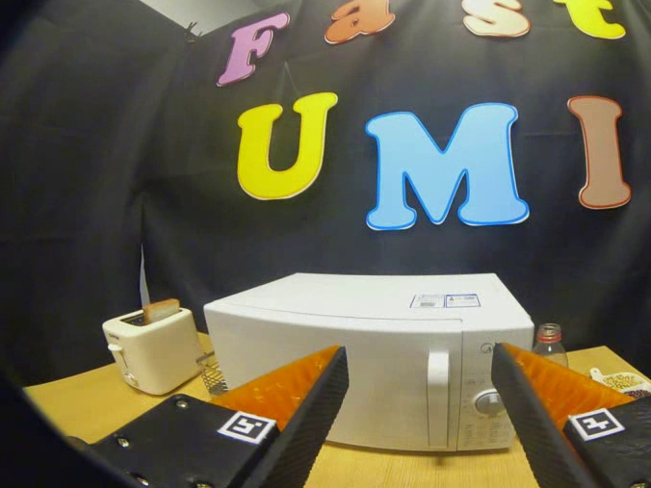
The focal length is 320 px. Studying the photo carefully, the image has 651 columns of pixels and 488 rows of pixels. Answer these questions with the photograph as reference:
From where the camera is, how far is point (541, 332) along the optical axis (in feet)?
0.86

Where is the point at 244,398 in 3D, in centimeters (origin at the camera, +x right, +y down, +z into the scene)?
(-3.6, 6.7, 10.6)

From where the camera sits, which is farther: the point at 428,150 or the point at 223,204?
the point at 223,204

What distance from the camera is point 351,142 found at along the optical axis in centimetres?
70.0

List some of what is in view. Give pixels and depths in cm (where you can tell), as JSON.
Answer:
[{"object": "small bottle", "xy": [549, 344], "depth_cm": 25.7}, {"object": "vertical handle", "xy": [437, 396], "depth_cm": 25.9}, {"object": "round knob", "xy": [488, 402], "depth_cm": 25.4}, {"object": "white microwave", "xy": [367, 347], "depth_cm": 29.5}, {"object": "flat packet", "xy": [622, 383], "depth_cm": 29.7}, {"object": "white toaster", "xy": [152, 350]}]

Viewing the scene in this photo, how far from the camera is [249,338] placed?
35.5cm

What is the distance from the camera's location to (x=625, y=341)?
1.387 ft

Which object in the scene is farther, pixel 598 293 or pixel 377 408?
pixel 598 293

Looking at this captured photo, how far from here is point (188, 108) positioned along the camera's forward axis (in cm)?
96.1

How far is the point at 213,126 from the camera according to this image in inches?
35.64

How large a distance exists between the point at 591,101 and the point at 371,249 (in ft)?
2.09

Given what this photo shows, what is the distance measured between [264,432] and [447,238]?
593 millimetres

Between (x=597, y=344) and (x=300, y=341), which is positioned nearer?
(x=300, y=341)

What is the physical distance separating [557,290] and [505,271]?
122 mm

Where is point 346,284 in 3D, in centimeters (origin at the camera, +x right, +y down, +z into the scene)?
(3.0, 7.2, 48.7)

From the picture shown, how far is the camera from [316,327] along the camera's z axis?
31.6 centimetres

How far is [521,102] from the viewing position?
19.99 inches

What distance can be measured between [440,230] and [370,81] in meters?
0.46
